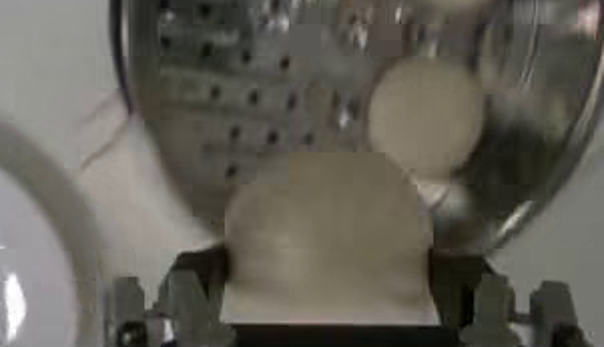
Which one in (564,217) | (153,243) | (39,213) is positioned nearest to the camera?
(39,213)

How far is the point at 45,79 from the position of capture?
48.5 cm

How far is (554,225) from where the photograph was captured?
2.166 ft

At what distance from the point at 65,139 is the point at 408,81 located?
10.62 inches

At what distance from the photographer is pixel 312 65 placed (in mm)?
400

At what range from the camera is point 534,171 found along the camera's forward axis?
0.404m

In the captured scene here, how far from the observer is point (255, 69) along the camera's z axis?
0.390 metres

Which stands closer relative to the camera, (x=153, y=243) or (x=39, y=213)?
(x=39, y=213)

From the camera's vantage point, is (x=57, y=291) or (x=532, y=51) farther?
(x=57, y=291)

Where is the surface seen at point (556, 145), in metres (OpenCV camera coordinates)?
(0.156, -0.018, 0.402)

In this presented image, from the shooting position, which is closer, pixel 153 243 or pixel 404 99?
pixel 404 99

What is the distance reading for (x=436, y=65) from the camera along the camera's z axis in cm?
40.6

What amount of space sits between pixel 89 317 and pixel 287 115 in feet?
0.893

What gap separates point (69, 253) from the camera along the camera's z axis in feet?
1.741

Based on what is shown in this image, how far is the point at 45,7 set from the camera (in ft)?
1.542

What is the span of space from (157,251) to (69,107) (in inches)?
5.56

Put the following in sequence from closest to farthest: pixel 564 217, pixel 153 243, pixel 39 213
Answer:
pixel 39 213, pixel 153 243, pixel 564 217

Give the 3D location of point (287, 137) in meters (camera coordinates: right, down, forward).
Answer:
(-0.009, -0.023, 0.406)

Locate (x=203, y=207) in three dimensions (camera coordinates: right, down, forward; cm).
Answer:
(-5.9, 2.0, 39.8)

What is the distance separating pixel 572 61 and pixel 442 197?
11.6cm

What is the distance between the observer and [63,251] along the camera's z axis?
503 mm

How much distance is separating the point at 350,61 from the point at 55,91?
0.233 m

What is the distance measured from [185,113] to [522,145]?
0.686 ft
